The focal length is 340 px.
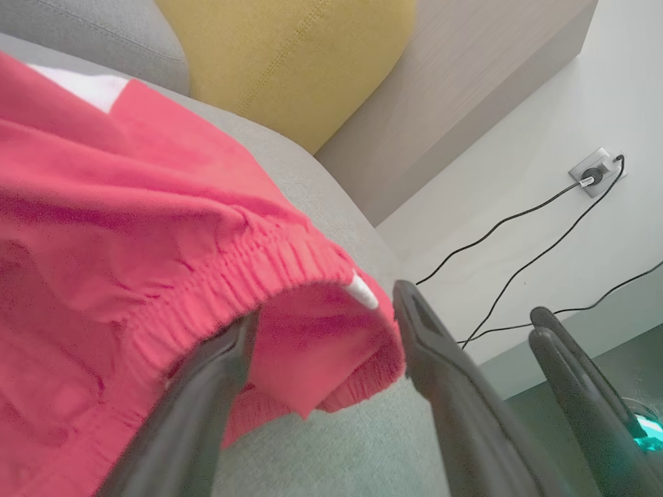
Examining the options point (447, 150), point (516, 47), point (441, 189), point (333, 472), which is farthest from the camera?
point (441, 189)

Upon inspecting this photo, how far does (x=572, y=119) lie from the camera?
0.711 meters

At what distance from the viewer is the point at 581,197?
0.723m

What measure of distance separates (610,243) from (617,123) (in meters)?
0.242

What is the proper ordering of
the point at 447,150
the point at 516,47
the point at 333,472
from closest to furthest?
the point at 333,472, the point at 516,47, the point at 447,150

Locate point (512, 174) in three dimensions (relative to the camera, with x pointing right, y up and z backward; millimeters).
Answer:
(418, 171, -787)

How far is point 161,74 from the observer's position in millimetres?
534

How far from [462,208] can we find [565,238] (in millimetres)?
232

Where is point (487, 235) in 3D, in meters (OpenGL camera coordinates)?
(0.382, 0.033, -0.833)

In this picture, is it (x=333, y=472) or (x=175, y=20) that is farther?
(x=175, y=20)

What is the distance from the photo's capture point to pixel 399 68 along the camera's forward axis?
2.437ft

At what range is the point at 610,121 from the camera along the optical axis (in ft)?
2.239

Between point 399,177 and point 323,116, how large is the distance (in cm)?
21.2

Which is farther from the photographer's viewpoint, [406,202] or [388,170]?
[406,202]

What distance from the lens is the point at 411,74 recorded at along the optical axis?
738mm

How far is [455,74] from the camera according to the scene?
0.698m

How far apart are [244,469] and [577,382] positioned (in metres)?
0.160

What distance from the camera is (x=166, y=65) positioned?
0.540m

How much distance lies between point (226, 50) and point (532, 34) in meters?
0.550

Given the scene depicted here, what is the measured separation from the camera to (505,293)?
82.1 cm

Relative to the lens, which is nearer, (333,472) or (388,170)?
(333,472)

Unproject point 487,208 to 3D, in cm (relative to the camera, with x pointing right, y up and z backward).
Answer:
(38.1, 9.7, -83.4)

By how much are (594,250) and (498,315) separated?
0.809ft
